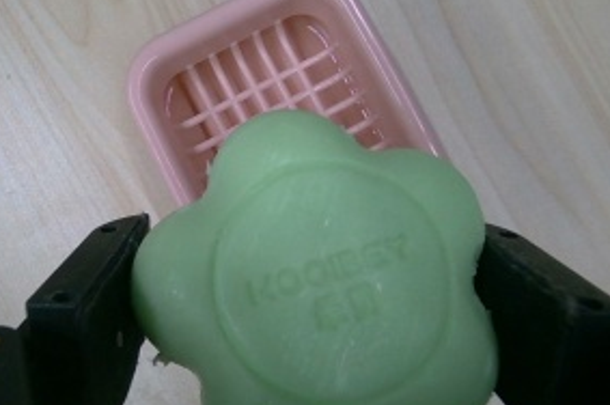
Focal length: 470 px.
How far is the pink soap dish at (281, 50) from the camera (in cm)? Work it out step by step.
Real span ≈ 8.3 cm
Edges: (161, 165), (386, 52)
Apparent span = sqrt((386 - 161)^2 + (165 - 52)^2) = 252 px
Distance = focal length * real span / apparent span = 470 * 8.3 / 252 = 15.5 cm
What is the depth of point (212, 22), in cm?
15.4
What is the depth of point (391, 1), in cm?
18.6
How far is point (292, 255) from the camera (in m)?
0.069
